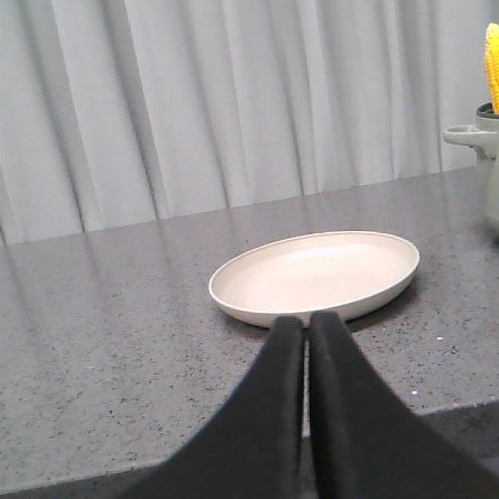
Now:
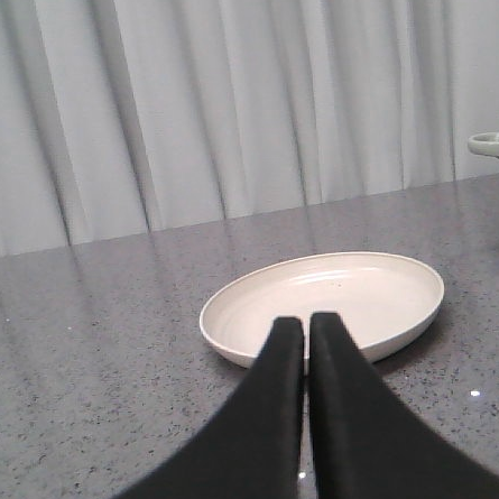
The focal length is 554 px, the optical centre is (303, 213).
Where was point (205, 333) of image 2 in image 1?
[214, 297]
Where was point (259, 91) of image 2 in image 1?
[259, 89]
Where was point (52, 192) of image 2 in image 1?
[67, 182]
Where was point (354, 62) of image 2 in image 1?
[348, 62]
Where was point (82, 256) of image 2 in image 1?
[97, 241]
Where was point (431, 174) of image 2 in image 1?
[419, 166]
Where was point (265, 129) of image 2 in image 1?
[265, 124]
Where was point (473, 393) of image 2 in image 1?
[438, 338]
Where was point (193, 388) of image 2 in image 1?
[204, 341]
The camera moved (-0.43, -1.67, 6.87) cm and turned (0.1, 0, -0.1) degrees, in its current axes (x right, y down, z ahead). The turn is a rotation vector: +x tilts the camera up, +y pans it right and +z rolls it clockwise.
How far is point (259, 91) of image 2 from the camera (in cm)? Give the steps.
Match in image 1: (259, 89)
Lens distortion: small
Without the rotation = (259, 89) rotated by (-0.1, 0, 0.1) degrees = (259, 90)
Disparity in y = 90 - 91 = -1 px, too small to triangulate
Depth ≈ 83.7 cm
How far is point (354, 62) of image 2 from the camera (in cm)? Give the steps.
Match in image 1: (348, 62)
Lens distortion: small
Without the rotation = (348, 62) rotated by (-0.1, 0, 0.1) degrees = (348, 63)
Disparity in x = 348 - 354 = -6 px, too small to triangulate
Depth ≈ 84.8 cm
